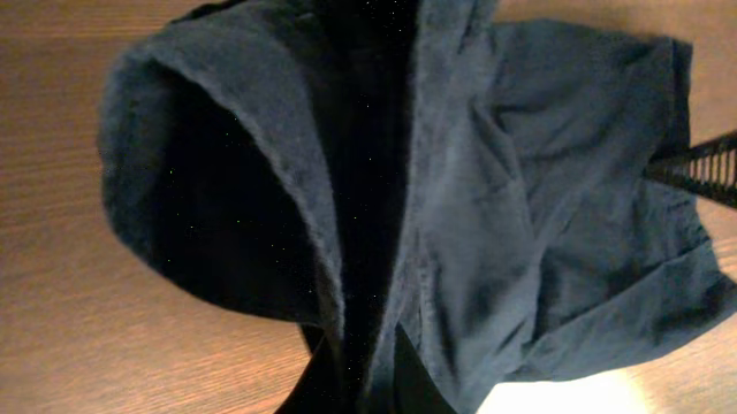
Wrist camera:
Distance of pixel 435,138 from camera < 0.5 meters? Return a boolean.
=> True
How far back from the lens is pixel 259,334? Answer in m. Digits only.
=> 0.252
How far does the camera sit from pixel 510,389? Answer in m. Digits only.
=> 0.307
Can you tell how far pixel 278,355 is from the camera? Answer in m. Digits only.
=> 0.255
